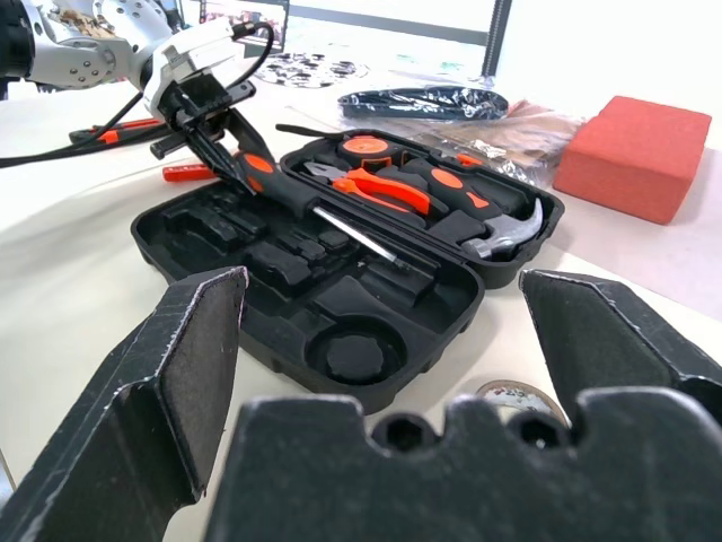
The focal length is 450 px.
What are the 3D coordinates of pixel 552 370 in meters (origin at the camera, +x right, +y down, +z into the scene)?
(0.039, 0.020, 0.088)

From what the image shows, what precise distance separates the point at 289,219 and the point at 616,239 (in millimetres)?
298

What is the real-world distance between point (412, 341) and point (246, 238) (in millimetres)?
164

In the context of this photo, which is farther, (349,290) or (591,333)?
(349,290)

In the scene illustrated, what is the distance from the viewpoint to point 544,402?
0.26 m

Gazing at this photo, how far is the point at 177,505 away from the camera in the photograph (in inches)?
2.58

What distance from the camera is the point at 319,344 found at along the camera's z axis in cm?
27.2

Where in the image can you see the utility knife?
(112, 134)

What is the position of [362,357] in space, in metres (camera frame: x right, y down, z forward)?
(0.005, 0.051, 0.263)

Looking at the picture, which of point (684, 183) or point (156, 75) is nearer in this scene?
point (156, 75)

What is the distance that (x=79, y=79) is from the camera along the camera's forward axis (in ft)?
1.13

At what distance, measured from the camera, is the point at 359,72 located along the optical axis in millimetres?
808

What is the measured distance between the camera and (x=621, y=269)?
1.223 feet

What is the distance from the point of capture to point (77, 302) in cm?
31.2

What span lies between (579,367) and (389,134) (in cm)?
44.3

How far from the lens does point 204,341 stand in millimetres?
73

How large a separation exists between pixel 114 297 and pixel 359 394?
0.20 metres

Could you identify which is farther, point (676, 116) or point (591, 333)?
point (676, 116)
